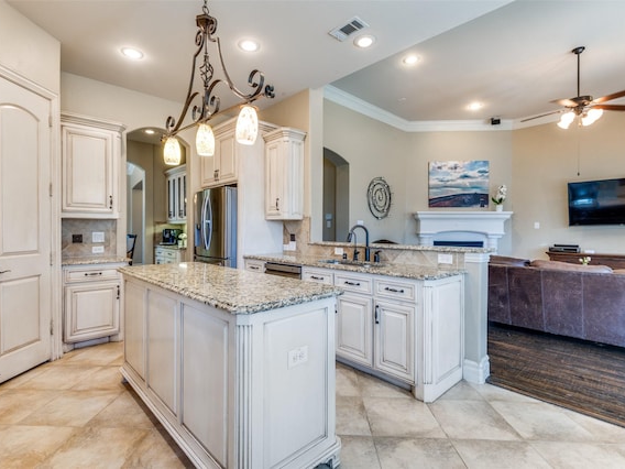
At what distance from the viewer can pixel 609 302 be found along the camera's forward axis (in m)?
3.29

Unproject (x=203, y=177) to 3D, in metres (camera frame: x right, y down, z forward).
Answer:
(-1.55, -0.80, 4.51)

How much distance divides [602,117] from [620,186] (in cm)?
126

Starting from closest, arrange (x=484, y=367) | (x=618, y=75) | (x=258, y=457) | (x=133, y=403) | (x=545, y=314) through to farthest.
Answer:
(x=258, y=457) < (x=133, y=403) < (x=484, y=367) < (x=545, y=314) < (x=618, y=75)

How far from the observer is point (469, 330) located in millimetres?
2711

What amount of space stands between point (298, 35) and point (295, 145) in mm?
1285

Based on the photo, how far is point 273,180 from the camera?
401 cm

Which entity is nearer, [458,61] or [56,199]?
[56,199]

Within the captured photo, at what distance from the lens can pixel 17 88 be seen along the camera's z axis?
2.54 metres

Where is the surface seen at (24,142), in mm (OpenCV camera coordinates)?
(-2392, -764, 2597)

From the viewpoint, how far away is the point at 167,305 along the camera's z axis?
182 cm

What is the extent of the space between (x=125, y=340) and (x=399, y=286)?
7.02 ft

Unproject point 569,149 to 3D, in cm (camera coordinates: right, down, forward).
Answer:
(480, -160, 627)

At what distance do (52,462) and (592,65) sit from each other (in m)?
6.68

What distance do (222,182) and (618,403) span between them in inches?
165

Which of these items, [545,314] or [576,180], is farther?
[576,180]

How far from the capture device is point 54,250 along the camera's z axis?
2.87 meters

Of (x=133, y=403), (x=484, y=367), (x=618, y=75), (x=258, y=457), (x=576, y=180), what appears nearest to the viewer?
(x=258, y=457)

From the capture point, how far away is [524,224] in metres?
6.69

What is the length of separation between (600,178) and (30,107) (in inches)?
321

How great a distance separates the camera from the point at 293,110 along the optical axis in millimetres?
4254

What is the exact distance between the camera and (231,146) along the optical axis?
3.98m

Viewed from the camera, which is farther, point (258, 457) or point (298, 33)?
point (298, 33)
